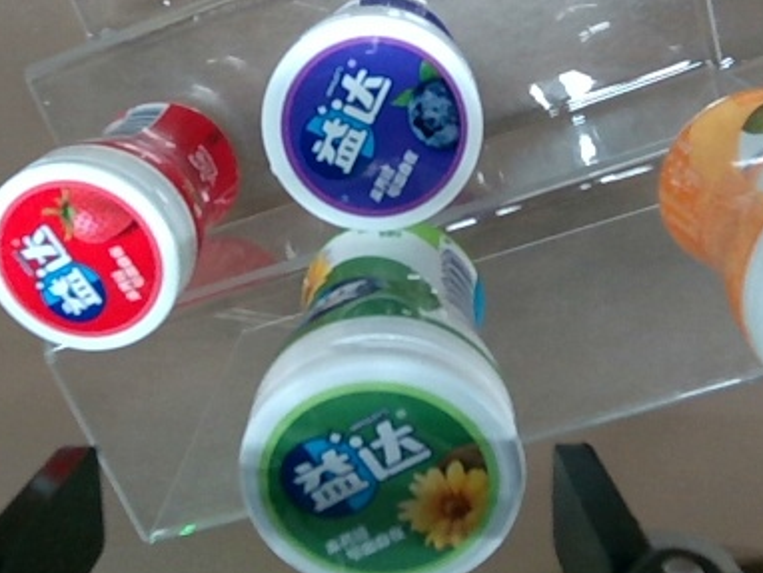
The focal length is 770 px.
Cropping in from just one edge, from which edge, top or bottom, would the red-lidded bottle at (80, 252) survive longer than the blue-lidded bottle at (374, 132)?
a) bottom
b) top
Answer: b) top
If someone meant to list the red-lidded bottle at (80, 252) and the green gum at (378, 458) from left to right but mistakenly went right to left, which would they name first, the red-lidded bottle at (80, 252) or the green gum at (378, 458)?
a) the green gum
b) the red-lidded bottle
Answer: a) the green gum
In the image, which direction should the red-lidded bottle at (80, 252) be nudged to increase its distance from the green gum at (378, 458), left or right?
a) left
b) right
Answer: a) left
